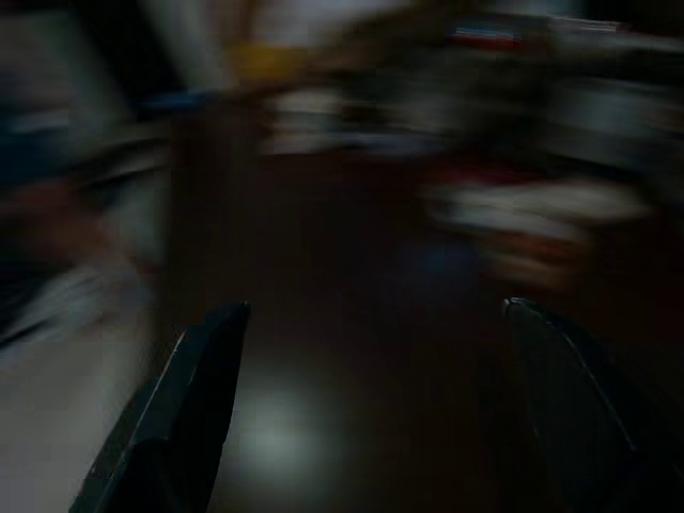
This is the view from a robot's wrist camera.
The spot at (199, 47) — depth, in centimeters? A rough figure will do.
84 cm.
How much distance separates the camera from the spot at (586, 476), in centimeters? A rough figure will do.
7 cm.
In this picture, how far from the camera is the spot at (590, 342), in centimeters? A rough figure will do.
8 cm.
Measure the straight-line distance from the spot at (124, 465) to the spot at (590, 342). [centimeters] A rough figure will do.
8 cm.
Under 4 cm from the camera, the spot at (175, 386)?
Nope.
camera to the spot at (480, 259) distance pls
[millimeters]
303 mm.
